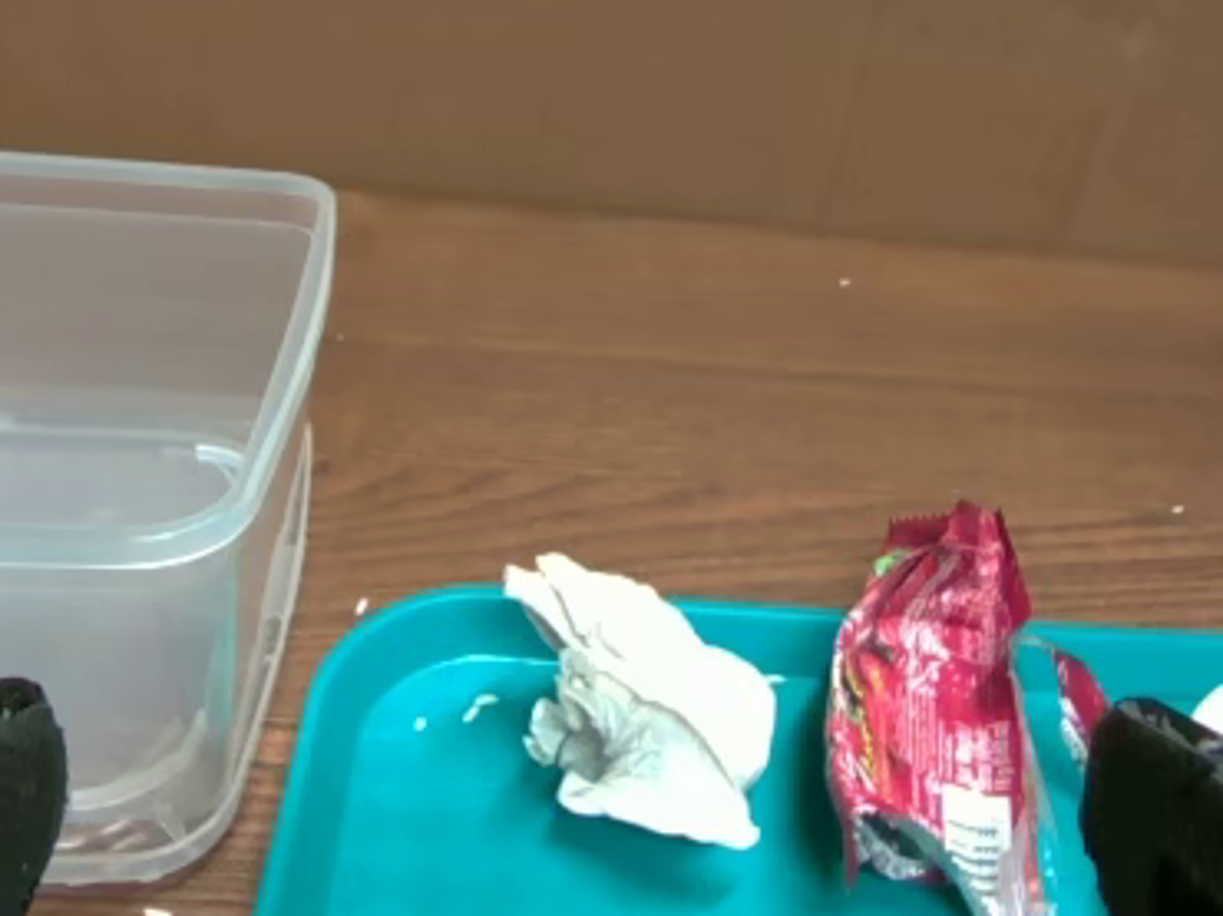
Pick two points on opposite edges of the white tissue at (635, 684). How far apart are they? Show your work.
Actual size ≈ 5.6 cm
Edge pixels: (608, 815), (654, 594)
Apparent size = √((654 - 608)² + (815 - 594)²) = 226 px
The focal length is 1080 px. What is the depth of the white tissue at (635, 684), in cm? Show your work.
Distance from the camera = focal length · actual size / apparent size = 1080 · 5.6 / 226 = 26.8 cm
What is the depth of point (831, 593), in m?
0.363
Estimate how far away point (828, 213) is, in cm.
63.0
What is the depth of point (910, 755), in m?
0.284
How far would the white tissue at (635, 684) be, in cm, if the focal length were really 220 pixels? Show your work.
Distance from the camera = focal length · actual size / apparent size = 220 · 5.6 / 226 = 5.5 cm
